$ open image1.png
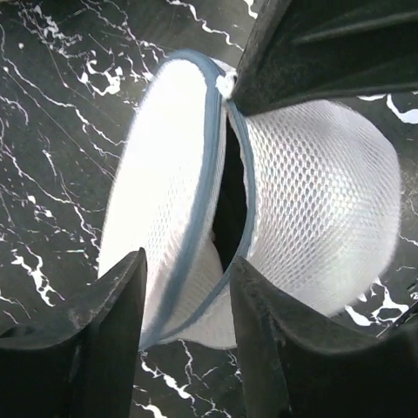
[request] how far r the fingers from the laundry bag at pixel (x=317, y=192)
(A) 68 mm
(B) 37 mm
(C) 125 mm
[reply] A
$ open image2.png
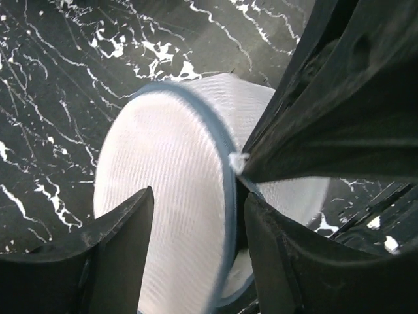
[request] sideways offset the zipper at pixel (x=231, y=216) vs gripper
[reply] right 16 mm
